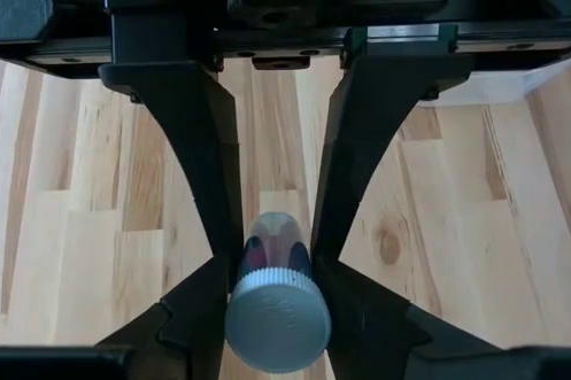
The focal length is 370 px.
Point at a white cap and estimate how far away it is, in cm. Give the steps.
Position in the image: (278, 317)
Opposite edges: (226, 320), (330, 320)
Size in pixels = 330 − 226 = 104 px
Real size ≈ 2.4 cm
Distance from the camera = focal length × real size / size in pixels = 370 × 2.4 / 104 = 8.5 cm
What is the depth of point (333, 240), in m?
0.11
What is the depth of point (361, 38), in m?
0.10
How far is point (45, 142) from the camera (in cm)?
37.2
